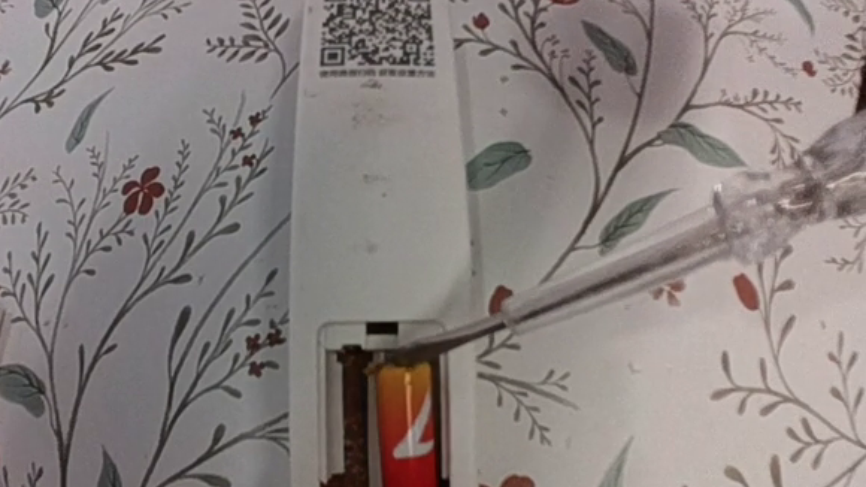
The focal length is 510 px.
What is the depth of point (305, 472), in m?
0.090
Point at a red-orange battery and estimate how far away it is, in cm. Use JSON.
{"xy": [406, 414], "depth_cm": 9.1}
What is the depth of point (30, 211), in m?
0.131
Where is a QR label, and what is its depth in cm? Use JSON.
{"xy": [377, 29], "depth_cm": 10.8}
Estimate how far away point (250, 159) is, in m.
0.130
